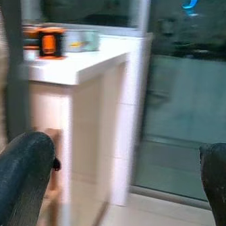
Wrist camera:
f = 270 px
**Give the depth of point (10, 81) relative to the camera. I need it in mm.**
498

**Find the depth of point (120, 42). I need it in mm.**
1086

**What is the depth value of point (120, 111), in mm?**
1154

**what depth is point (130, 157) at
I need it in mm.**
1235

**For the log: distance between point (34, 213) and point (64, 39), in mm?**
771

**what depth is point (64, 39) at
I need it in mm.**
803

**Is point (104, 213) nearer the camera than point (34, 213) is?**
no

